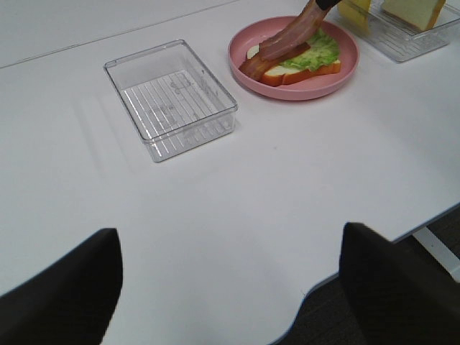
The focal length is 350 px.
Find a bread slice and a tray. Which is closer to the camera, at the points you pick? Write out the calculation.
Bread slice: at (420, 14), depth ≈ 62.7 cm
Tray: at (180, 107), depth ≈ 54.0 cm
Comparison: 54.0 < 62.7
Closer: tray
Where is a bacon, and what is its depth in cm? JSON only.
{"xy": [256, 66], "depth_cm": 55.7}
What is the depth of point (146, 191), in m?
0.439
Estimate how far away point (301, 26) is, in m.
0.531
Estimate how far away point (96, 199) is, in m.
0.435
